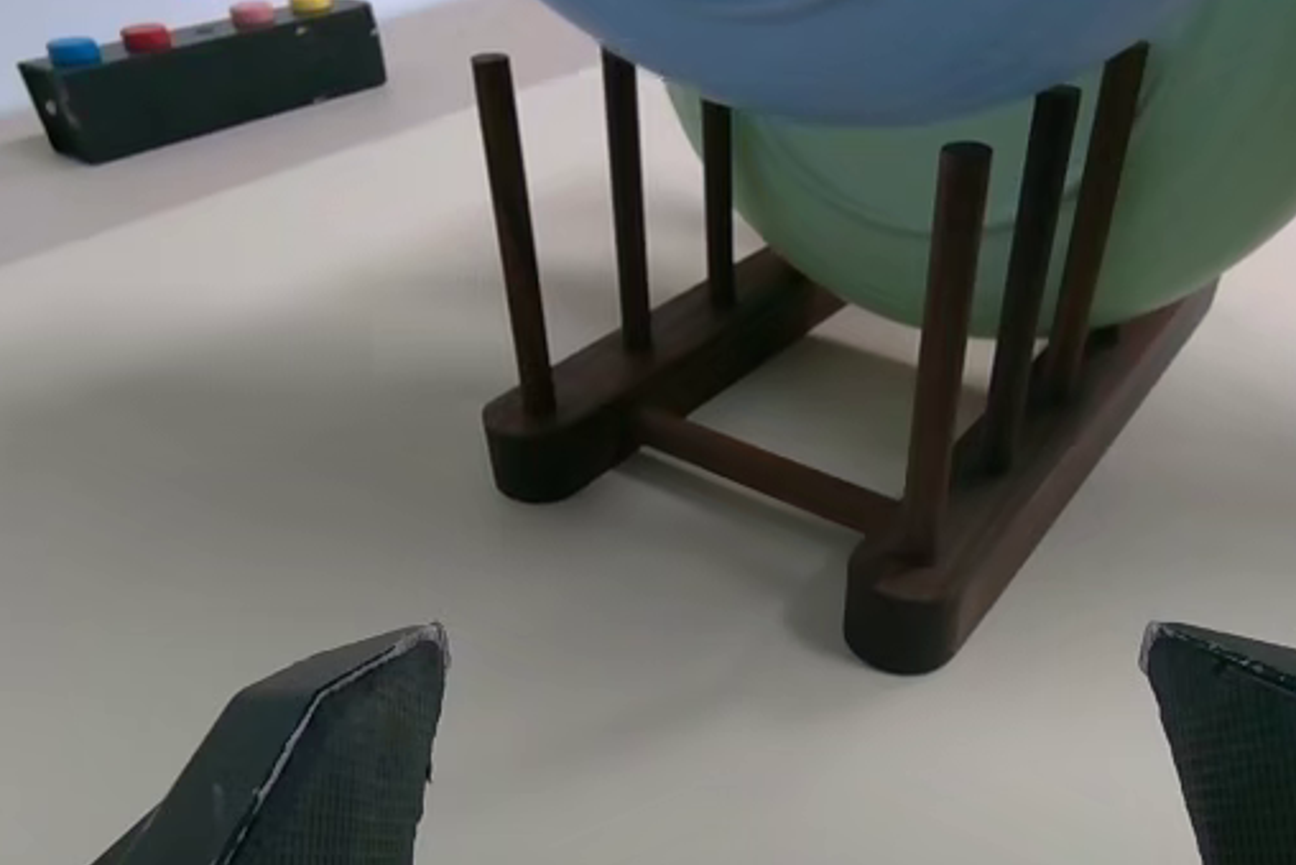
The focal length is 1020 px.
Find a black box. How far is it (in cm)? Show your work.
Location: (223, 77)
Opposite edges: (39, 116), (379, 45)
Size in pixels = sqrt((379 - 39)**2 + (116 - 45)**2) = 347 px
Physical size ~ 17.4 cm
Distance = focal length * physical size / size in pixels = 1020 * 17.4 / 347 = 51.1 cm
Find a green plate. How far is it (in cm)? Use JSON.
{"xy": [1271, 82], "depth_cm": 19.9}
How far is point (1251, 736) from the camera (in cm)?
8.3
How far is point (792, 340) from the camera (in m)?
0.313
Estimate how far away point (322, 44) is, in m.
0.526
